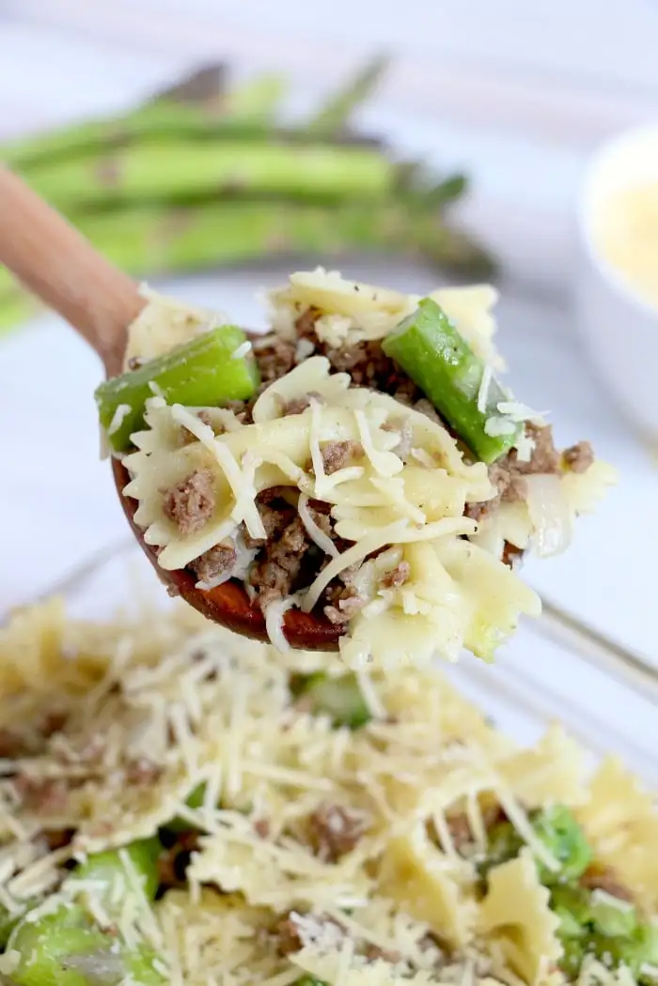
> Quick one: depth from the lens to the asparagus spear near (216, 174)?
The depth is 47.3 cm.
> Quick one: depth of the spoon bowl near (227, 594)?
The depth is 26.3 cm.
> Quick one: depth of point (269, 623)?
The depth is 25.5 cm.
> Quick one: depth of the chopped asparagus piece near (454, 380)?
The depth is 26.5 cm.
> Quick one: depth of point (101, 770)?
The depth is 32.9 cm.
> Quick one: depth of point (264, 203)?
The depth is 48.6 cm.
